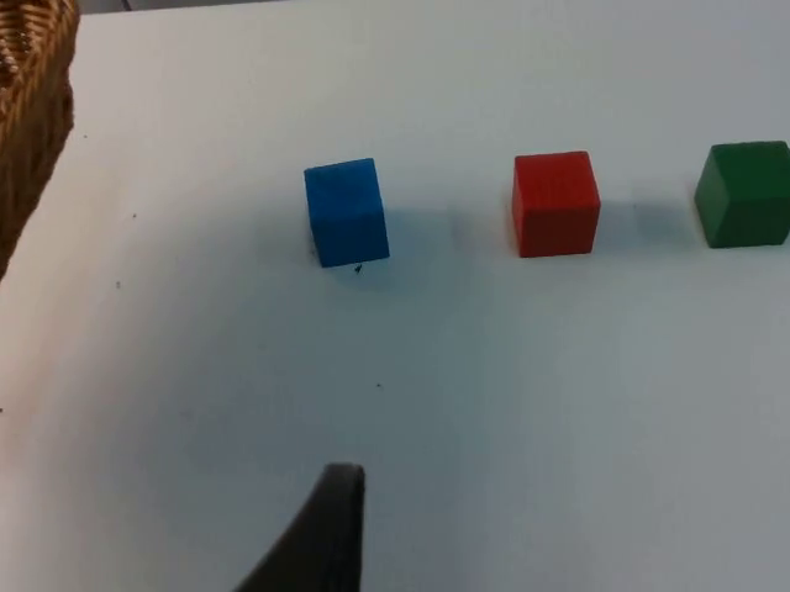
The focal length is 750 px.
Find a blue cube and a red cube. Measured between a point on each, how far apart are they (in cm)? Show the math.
Blue cube: at (347, 210), depth ≈ 48.7 cm
Red cube: at (554, 202), depth ≈ 47.4 cm
Difference in the image plane ≈ 13.1 cm
Depth difference = 48.7 - 47.4 = 1.3 cm
Distance = √(difference in the image plane² + depth difference²) = √(13.1² + 1.3²) = 13.2 cm
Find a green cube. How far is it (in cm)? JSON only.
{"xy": [743, 195], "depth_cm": 46.4}
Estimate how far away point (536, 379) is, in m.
0.459
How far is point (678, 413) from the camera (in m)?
0.440
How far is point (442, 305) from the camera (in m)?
0.496
